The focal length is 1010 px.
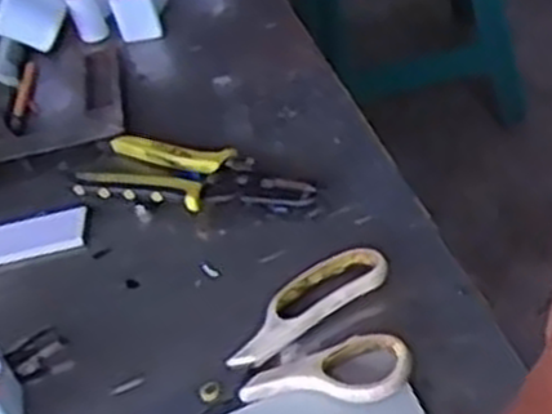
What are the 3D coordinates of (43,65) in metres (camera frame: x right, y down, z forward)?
(-0.175, -0.111, 0.828)

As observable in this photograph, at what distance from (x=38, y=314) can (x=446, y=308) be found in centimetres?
24.1

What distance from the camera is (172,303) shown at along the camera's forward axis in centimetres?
63.4

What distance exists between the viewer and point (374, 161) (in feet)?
2.224

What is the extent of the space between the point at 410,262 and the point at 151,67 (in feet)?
0.971

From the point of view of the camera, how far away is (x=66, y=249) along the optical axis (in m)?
0.679

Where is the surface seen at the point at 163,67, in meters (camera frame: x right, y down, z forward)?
(-0.084, -0.107, 0.803)

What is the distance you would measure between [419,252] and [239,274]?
111 millimetres

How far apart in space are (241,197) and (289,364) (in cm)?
13.5

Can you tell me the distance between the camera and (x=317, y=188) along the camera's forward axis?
2.157ft

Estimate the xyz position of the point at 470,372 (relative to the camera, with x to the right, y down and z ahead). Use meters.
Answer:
(0.105, 0.090, 0.546)

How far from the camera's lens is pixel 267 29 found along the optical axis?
2.705 feet

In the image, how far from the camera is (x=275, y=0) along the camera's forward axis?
86.3 centimetres

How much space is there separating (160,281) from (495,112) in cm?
126.6

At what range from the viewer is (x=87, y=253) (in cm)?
67.6

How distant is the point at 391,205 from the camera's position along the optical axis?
25.56 inches

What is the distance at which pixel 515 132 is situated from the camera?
181.5cm
